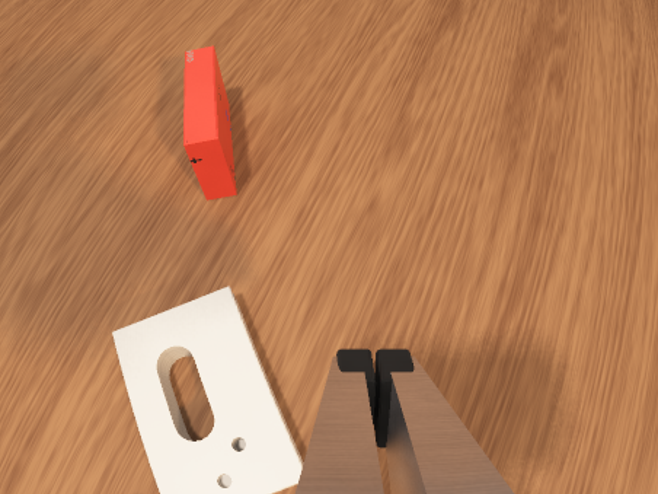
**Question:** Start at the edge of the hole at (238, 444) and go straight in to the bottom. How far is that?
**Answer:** About 0.3 inches.

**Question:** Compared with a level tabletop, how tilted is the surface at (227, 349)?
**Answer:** About 0°.

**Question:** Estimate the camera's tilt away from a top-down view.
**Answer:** About 27°.

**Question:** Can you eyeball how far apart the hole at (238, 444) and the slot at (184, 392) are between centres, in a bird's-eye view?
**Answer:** About 1.1 inches.

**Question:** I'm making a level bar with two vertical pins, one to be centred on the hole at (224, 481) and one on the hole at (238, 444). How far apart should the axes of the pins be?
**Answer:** About 0.6 inches.

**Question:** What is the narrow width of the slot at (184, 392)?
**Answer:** About 0.6 inches.

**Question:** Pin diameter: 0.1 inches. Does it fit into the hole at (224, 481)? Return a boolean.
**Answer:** True

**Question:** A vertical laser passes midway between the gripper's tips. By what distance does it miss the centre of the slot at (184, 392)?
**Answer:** About 2.5 inches.

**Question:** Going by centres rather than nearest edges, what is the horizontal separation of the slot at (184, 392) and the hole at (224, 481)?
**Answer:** About 1.4 inches.

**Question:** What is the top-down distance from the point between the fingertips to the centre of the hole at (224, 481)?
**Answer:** About 2.1 inches.

